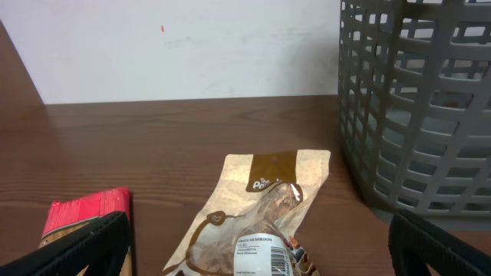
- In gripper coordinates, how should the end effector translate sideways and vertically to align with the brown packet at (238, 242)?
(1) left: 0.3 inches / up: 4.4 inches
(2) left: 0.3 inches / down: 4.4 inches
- (2) left: 0.3 inches / down: 4.4 inches
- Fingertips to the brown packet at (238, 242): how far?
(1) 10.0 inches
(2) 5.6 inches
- (2) 5.6 inches
